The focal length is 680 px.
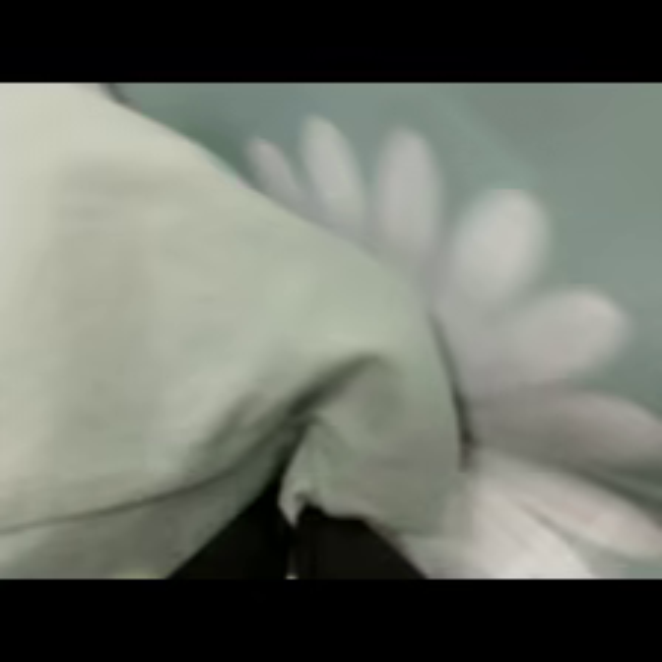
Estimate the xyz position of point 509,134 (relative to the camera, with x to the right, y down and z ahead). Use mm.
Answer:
(36, -38, 110)

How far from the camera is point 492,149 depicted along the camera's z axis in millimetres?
113

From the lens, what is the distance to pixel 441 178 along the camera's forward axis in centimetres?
12.4

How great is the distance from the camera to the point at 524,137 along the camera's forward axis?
0.108 meters

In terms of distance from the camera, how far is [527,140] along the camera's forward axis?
0.108 m

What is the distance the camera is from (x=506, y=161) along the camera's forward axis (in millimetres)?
112

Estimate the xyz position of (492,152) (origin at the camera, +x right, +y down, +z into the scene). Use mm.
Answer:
(34, -36, 114)

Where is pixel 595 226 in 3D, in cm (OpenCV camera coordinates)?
(4.8, -2.2, 10.6)

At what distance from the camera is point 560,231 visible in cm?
11.1

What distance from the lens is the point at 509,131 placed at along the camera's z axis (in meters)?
0.109

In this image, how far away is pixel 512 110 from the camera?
0.107 m

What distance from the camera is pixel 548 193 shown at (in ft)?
0.359
